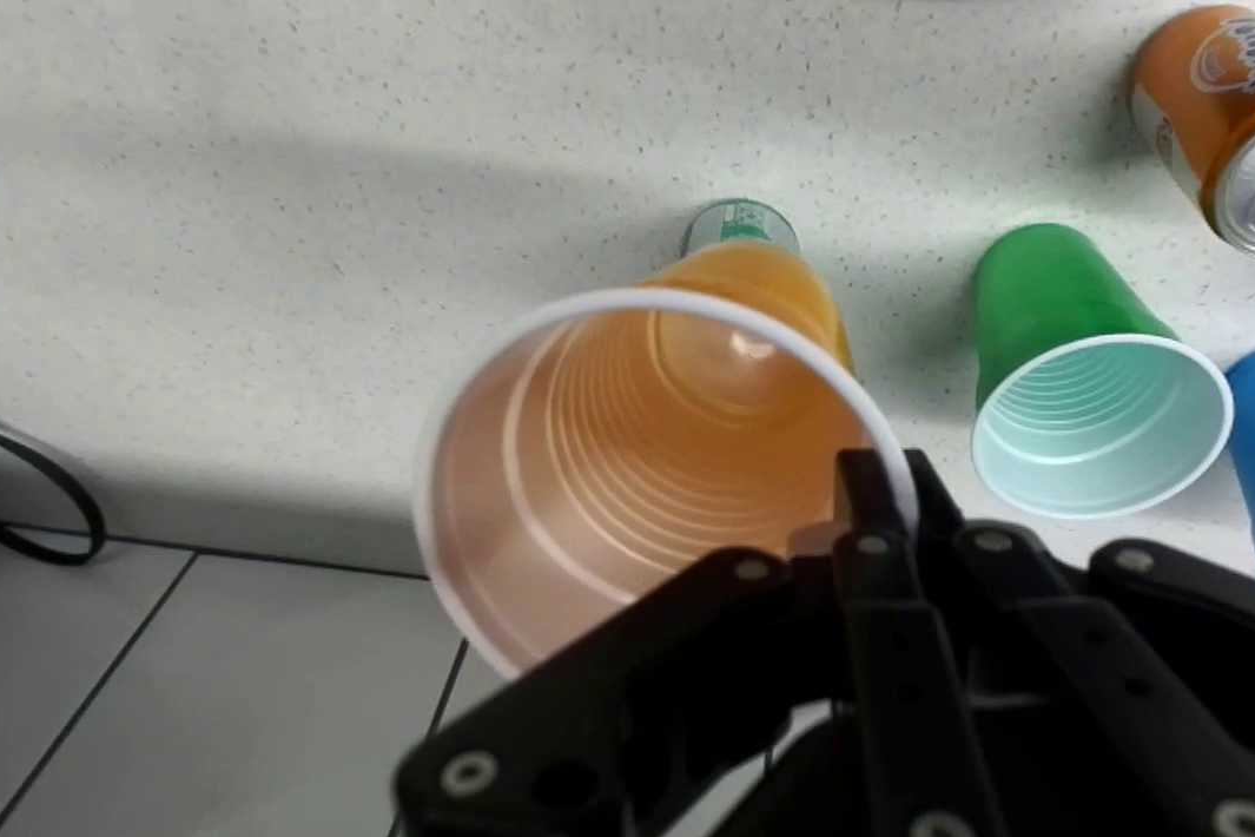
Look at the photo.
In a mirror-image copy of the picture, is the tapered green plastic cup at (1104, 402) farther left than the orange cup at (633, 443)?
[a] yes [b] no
a
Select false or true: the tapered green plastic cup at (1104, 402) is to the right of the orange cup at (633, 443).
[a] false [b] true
b
